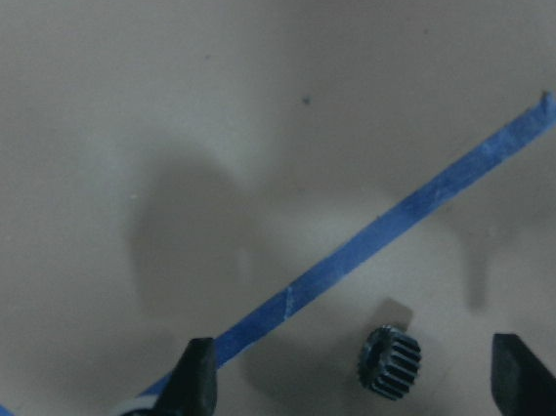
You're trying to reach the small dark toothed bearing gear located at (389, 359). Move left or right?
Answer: right
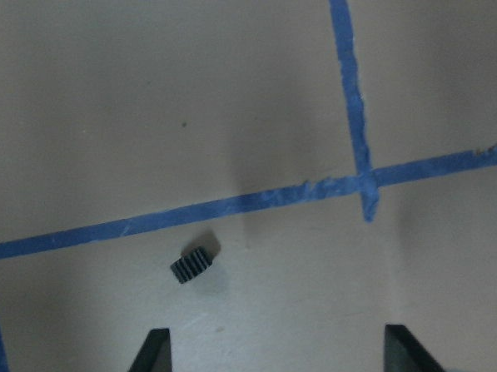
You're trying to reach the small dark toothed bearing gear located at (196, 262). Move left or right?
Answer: left
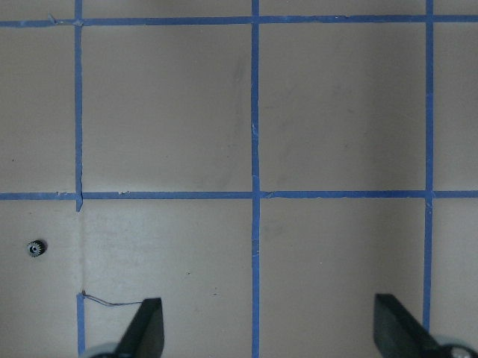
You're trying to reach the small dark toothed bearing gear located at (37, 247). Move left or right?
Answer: left
